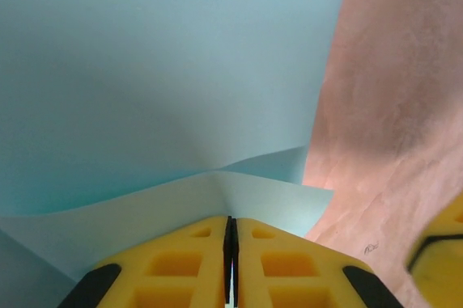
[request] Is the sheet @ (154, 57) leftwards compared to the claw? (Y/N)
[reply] Y
